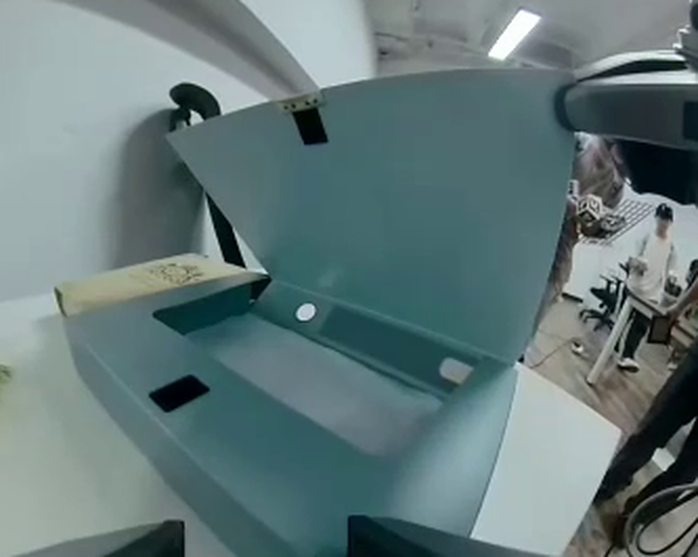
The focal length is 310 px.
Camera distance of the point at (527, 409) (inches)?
13.0 inches.
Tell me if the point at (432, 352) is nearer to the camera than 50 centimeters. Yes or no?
Yes.
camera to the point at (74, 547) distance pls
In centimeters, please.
3.6 centimeters.
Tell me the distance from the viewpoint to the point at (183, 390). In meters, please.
0.149 meters.
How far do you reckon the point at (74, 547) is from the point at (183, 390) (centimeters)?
11.7 centimeters.
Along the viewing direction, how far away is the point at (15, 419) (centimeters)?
14.0 centimeters.
